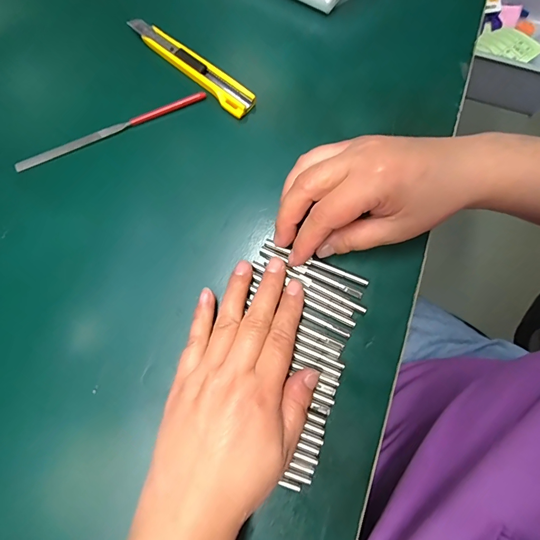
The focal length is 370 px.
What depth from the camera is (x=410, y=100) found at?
322 mm

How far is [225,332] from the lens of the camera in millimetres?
234

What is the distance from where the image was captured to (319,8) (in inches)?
12.59

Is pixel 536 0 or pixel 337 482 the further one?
pixel 536 0

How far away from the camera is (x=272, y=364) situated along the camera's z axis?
0.723 feet

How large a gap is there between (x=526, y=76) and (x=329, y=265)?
27.7cm

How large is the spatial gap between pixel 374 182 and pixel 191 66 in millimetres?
195

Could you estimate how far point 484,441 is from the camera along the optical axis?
0.697ft

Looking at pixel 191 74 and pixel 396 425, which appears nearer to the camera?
pixel 191 74

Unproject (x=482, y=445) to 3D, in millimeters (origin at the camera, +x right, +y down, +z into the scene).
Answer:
(122, 101, 212)

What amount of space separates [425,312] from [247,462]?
33.5cm

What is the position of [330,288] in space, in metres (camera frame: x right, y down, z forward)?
(0.043, 0.013, 0.261)

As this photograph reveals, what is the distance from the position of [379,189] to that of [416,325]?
0.924 ft

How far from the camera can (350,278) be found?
0.863 ft

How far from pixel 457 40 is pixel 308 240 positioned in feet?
0.790

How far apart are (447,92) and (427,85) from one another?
19 millimetres

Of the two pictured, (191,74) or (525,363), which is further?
(191,74)

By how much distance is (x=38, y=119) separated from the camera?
0.450 meters

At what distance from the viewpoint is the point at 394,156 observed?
0.218 meters

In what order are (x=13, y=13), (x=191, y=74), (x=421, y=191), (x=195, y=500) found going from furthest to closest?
(x=13, y=13) > (x=191, y=74) > (x=421, y=191) > (x=195, y=500)

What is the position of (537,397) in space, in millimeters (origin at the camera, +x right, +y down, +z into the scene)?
(151, 72, 208)

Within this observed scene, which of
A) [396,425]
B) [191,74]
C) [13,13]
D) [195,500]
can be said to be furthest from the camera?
[13,13]

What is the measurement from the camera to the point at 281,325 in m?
0.234
